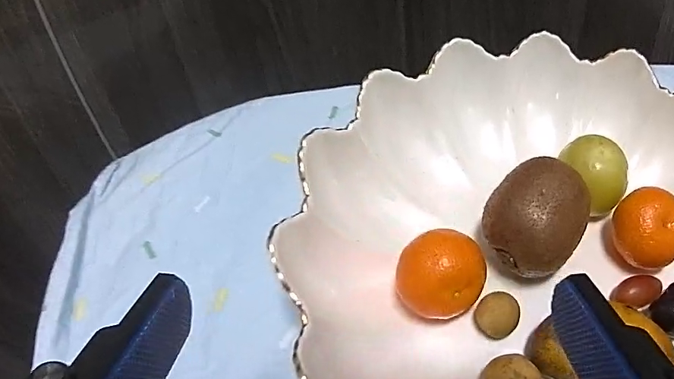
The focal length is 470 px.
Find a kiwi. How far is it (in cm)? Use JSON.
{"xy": [534, 219], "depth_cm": 21.6}
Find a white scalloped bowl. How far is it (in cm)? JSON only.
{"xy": [424, 150], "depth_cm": 29.1}
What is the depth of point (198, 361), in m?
0.223
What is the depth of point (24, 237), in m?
0.373
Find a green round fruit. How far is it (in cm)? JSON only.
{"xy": [597, 157], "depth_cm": 24.6}
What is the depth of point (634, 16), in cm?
41.9
